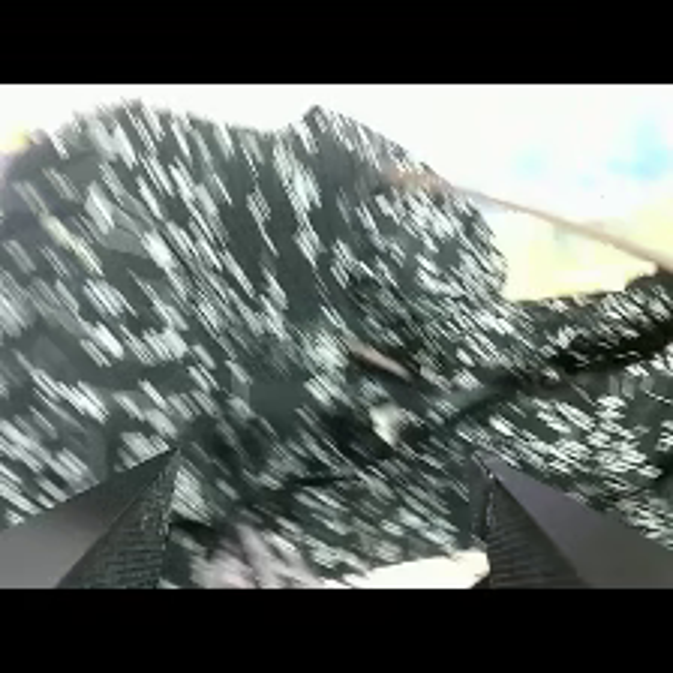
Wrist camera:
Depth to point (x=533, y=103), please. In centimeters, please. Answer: 63.4 centimetres.
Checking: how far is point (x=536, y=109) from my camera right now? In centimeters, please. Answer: 63.4 centimetres.
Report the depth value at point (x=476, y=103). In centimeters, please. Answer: 61.1 centimetres.
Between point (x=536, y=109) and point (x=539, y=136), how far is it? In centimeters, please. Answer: 2.5 centimetres.
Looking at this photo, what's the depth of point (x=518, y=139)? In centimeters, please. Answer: 62.2 centimetres.
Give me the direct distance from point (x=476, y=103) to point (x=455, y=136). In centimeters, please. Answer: 4.0 centimetres.
